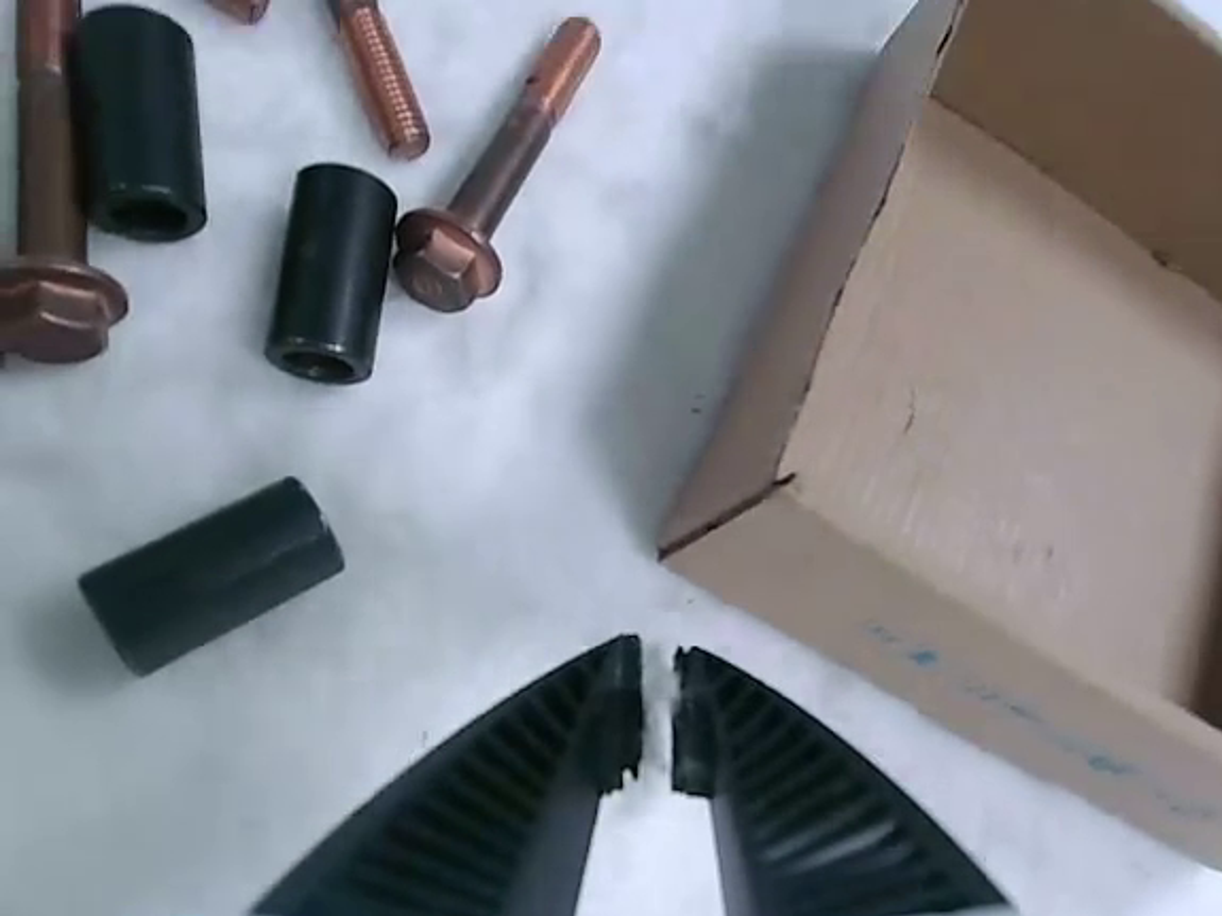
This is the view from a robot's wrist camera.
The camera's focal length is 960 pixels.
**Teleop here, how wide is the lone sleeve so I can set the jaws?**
~1.7cm

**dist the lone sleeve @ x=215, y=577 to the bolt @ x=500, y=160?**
~9.1cm

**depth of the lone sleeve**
~14.3cm

